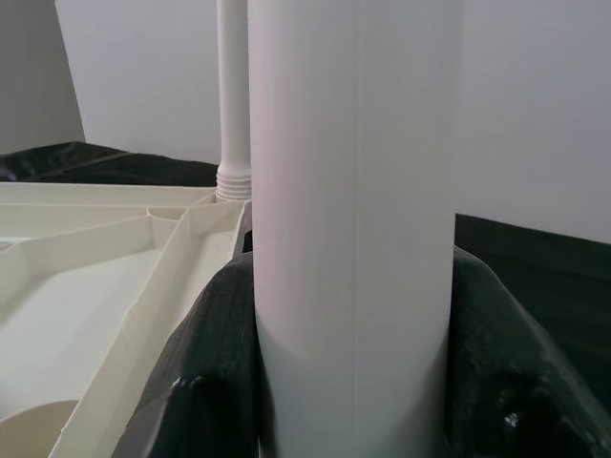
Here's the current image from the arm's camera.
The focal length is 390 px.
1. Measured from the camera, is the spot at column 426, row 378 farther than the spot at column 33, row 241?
no
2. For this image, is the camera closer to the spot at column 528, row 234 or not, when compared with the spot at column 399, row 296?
no
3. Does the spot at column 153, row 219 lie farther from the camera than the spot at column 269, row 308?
yes
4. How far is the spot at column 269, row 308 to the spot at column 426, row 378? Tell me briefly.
Roughly 0.027 m.
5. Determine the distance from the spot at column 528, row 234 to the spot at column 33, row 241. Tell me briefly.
It's about 0.479 m.
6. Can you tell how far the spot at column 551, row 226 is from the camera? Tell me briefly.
Looks like 0.419 m.
